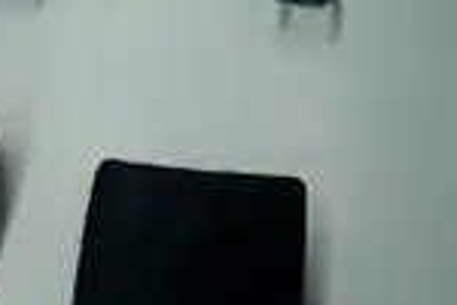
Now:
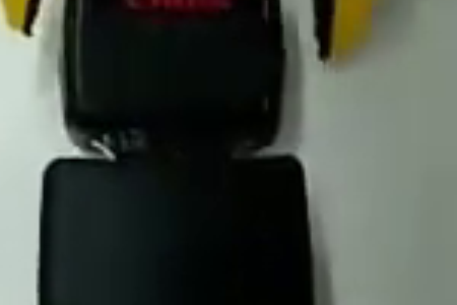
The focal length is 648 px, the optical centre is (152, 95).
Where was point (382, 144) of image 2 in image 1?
[395, 206]
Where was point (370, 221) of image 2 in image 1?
[373, 268]
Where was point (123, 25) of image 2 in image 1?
moved
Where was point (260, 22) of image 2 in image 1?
moved
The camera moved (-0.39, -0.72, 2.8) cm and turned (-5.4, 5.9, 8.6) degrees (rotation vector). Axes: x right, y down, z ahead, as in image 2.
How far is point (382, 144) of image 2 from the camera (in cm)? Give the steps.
In image 1: (395, 206)
Lens distortion: too large to triangulate
Depth by eye: about 15.9 cm
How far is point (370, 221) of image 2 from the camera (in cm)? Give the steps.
In image 1: (373, 268)
Lens distortion: too large to triangulate
Depth by eye: about 15.0 cm
